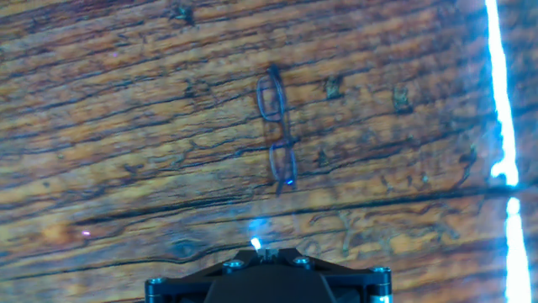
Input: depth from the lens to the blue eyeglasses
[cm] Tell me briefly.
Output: Looks like 40.8 cm.
